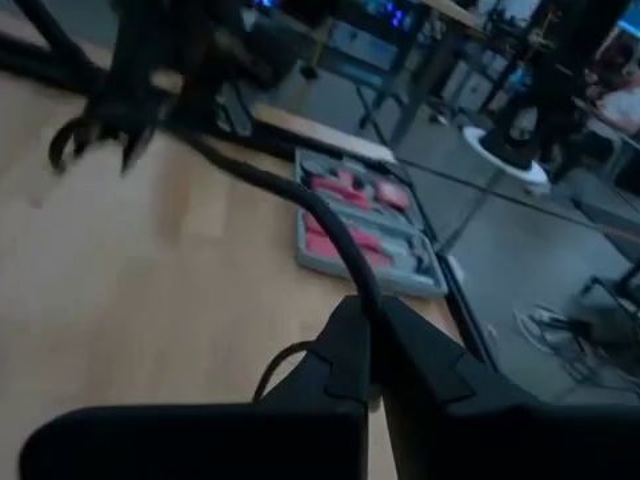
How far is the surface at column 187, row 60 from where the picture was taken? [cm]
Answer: 31.6 centimeters
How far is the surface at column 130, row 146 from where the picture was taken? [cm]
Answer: 27.5 centimeters
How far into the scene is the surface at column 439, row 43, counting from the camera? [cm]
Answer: 260.6 centimeters
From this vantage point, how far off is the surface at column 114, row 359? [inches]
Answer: 13.2 inches
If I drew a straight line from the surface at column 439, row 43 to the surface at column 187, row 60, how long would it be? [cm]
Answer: 265.4 centimeters
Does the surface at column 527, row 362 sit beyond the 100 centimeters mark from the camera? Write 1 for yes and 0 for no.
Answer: 1
